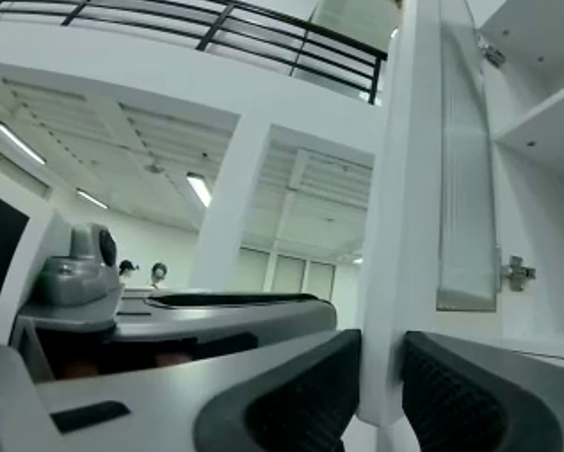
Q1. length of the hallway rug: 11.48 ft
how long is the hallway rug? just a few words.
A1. 11.48 ft

Q2. What distance separates the hinge at (516,276) from the camera? Tell me briefly.
A2. Approximately 0.26 meters.

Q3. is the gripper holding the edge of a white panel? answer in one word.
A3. yes

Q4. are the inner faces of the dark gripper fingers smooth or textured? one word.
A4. textured

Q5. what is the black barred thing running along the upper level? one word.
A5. railing

